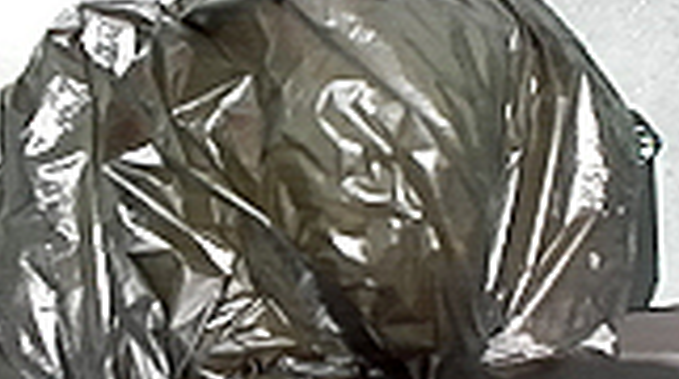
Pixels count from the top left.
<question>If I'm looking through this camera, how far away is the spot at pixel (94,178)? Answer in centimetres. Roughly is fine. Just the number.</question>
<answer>14</answer>
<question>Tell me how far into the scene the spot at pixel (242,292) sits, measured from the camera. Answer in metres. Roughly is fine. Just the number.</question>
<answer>0.13</answer>
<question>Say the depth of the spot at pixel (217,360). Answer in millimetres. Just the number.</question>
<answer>128</answer>
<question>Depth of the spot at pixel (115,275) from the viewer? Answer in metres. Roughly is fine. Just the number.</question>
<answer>0.13</answer>
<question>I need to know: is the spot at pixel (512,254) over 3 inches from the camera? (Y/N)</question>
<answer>Y</answer>
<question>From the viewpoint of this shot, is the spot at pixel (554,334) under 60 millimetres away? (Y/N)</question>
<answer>N</answer>
